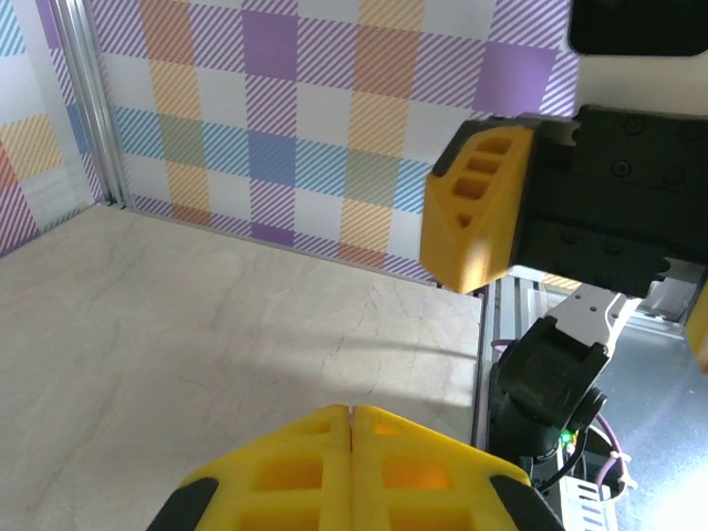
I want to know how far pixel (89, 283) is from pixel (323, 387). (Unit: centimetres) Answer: It's about 38.2 cm.
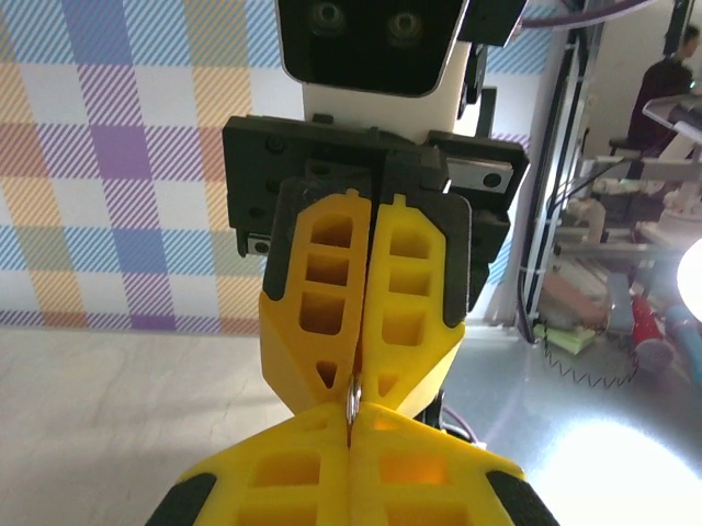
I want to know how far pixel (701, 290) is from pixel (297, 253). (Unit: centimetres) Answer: It's about 65.8 cm.
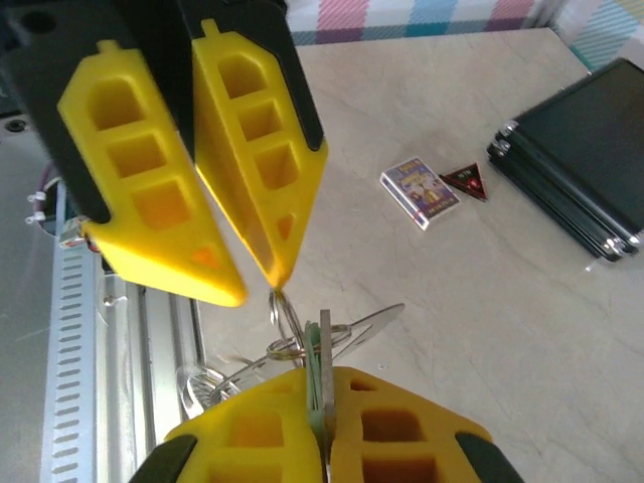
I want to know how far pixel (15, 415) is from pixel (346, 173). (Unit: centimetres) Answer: It's about 41.5 cm.
